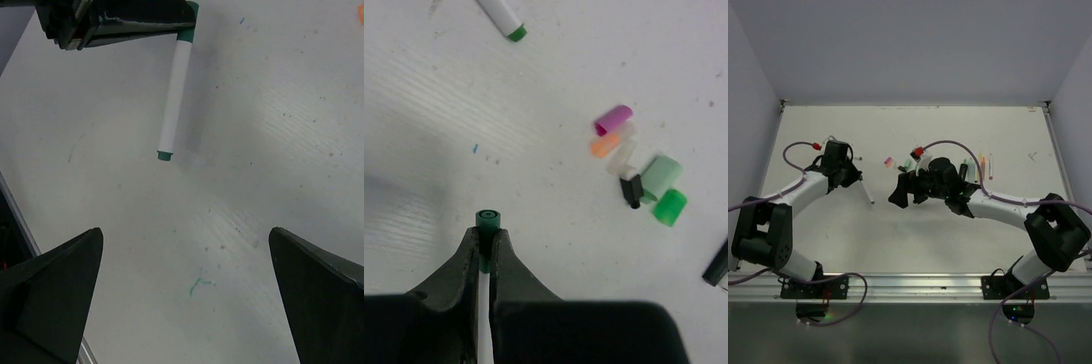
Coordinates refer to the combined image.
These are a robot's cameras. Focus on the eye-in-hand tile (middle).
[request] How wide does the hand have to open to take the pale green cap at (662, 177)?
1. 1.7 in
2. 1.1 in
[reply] 2. 1.1 in
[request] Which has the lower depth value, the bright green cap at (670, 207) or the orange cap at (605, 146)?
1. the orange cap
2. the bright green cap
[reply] 1. the orange cap
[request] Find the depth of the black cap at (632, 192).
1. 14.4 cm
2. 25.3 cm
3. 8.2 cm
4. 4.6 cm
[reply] 2. 25.3 cm
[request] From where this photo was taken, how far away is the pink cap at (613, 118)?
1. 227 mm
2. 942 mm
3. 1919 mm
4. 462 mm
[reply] 1. 227 mm
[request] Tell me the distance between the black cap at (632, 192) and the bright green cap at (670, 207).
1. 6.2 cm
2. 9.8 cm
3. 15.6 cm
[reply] 1. 6.2 cm
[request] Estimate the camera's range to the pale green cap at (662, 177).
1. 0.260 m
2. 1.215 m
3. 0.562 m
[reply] 1. 0.260 m
